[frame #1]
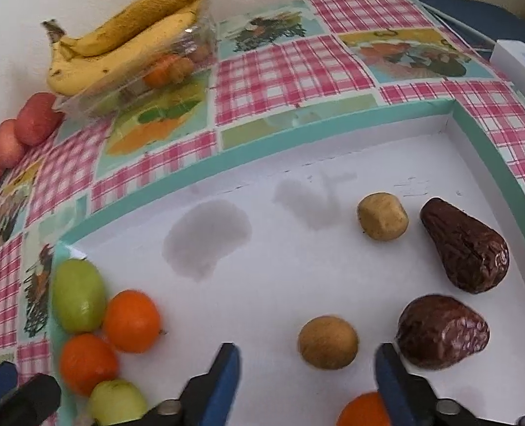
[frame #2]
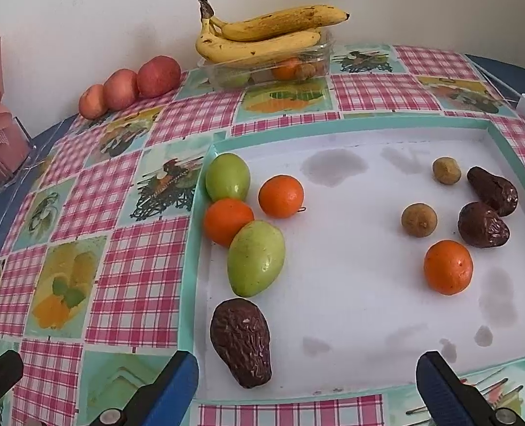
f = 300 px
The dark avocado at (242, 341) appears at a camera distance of 0.165 metres.
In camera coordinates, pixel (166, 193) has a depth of 0.310 metres.
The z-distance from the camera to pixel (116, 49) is 0.499 metres.
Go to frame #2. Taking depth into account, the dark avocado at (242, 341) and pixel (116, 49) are 0.612 metres apart.
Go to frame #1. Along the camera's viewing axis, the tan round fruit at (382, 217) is 0.136 metres out.
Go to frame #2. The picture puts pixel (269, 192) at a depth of 0.233 metres.
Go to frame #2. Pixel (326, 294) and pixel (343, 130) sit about 0.163 metres from each other.
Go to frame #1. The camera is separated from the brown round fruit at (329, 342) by 0.115 metres.
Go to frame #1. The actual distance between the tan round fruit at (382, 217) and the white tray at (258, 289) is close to 0.075 metres.
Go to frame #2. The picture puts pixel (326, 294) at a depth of 0.198 metres.
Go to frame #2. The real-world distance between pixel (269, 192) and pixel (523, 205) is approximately 0.230 metres.
